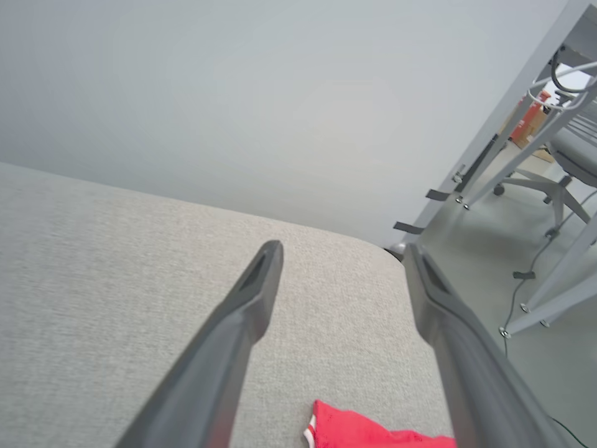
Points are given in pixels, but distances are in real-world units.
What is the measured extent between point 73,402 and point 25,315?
7.6 cm

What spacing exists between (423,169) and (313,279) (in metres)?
0.327

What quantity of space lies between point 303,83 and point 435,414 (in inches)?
17.36

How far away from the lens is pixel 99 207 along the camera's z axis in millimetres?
337

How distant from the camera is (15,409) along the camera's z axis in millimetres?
189

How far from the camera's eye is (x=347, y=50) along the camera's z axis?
0.415 metres

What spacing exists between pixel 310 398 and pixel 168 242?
20.3cm

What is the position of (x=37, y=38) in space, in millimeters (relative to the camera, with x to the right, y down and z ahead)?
(-354, -251, 427)

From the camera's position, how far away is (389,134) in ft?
1.622

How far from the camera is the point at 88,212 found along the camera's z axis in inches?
12.84

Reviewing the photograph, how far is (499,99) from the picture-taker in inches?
17.68

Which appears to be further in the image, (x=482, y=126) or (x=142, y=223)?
(x=482, y=126)

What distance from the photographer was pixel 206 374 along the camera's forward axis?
0.216ft

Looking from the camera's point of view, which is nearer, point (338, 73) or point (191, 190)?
point (338, 73)

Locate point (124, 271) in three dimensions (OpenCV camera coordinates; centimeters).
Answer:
(-15.2, 4.2, 28.2)

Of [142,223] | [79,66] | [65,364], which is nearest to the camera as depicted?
[65,364]

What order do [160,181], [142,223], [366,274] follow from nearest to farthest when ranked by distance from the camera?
1. [142,223]
2. [366,274]
3. [160,181]

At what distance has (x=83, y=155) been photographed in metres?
0.543

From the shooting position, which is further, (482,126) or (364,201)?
(364,201)

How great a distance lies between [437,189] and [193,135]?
446mm

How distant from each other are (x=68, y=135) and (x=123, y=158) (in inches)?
3.36

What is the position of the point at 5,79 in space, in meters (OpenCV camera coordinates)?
(-0.429, -0.212, 0.465)

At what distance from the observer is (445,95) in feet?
1.466
